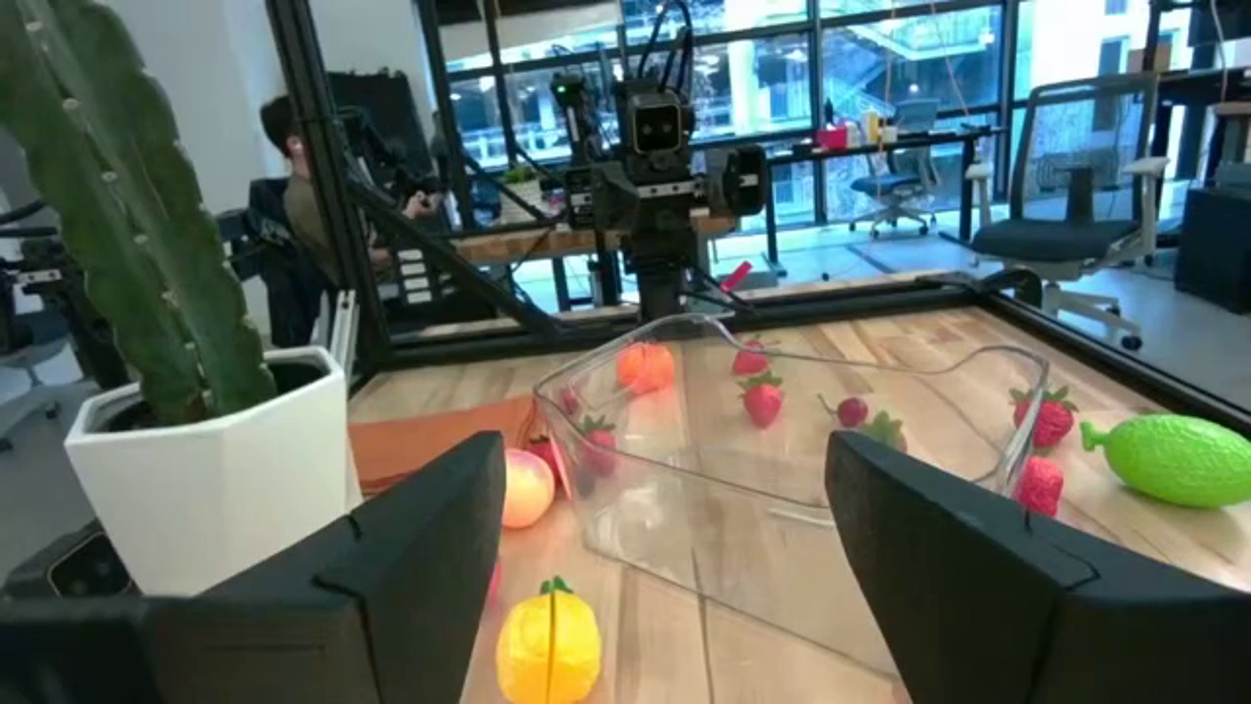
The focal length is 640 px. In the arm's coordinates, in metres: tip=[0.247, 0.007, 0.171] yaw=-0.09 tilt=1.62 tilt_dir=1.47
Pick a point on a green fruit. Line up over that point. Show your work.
Green fruit: pixel (1179, 458)
Where the gripper would land: below the image
Offset right in the image ~ 0.287 m
Offset up in the image ~ 0.223 m
Image right, in the arm's axes = (cos(yaw), sin(yaw)) = (cos(-0.09), sin(-0.09)) = (0.996, -0.090)
Image up, in the arm's axes = (-sin(yaw), cos(yaw)) = (0.090, 0.996)
Move = offset right * image right + offset up * image up = 0.287 * (0.996, -0.090) + 0.223 * (0.090, 0.996) = (0.306, 0.196) m
Goal = tip + move = (0.247, 0.007) + (0.306, 0.196) = (0.553, 0.203) m
Length of the move = sqrt(0.306**2 + 0.196**2) = 0.363 m
Lined up before moving (within 0.02 m)? 0.363 >= 0.02, so no
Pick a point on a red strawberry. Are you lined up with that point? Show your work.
Red strawberry: pixel (1040, 485)
Where the gripper would land: below the image
Offset right in the image ~ 0.217 m
Offset up in the image ~ 0.232 m
Image right, in the arm's axes = (cos(yaw), sin(yaw)) = (cos(-0.09), sin(-0.09)) = (0.996, -0.090)
Image up, in the arm's axes = (-sin(yaw), cos(yaw)) = (0.090, 0.996)
Move = offset right * image right + offset up * image up = 0.217 * (0.996, -0.090) + 0.232 * (0.090, 0.996) = (0.237, 0.212) m
Goal = tip + move = (0.247, 0.007) + (0.237, 0.212) = (0.484, 0.219) m
Length of the move = sqrt(0.237**2 + 0.212**2) = 0.318 m
Lined up (within 0.02 m)? 0.318 >= 0.02, so no
